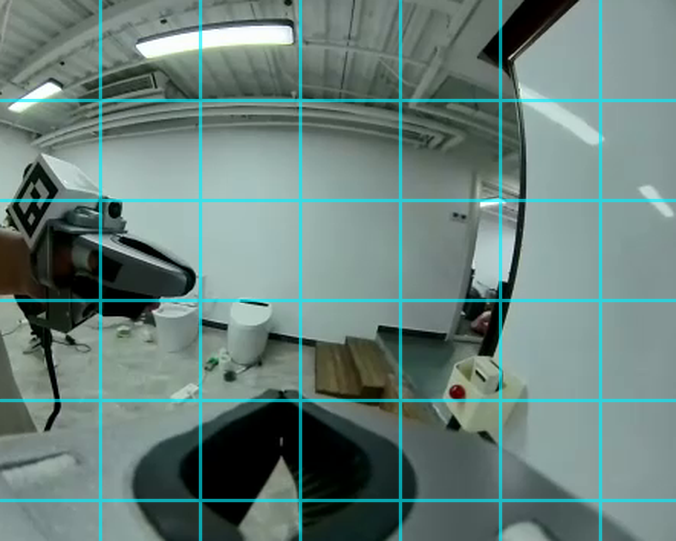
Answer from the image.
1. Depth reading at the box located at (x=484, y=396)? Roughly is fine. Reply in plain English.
It's 0.4 metres away.
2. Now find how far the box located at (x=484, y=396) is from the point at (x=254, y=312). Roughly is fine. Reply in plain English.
Roughly 2.0 metres in a straight line.
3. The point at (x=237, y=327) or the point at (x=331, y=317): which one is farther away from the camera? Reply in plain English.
The point at (x=331, y=317) is the more distant one.
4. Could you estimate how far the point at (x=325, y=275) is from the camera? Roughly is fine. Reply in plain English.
Roughly 2.6 metres.
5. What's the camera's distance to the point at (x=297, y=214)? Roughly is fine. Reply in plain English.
Its depth is about 2.5 metres.
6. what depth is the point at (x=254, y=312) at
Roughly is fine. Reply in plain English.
Depth: 2.1 metres.
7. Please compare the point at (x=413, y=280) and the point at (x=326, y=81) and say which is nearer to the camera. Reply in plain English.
That's the point at (x=326, y=81).
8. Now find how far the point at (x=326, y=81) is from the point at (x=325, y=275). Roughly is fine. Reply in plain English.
They're about 2.1 metres apart.
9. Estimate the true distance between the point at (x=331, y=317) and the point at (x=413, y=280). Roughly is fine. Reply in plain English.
Best guess: 1.1 metres.
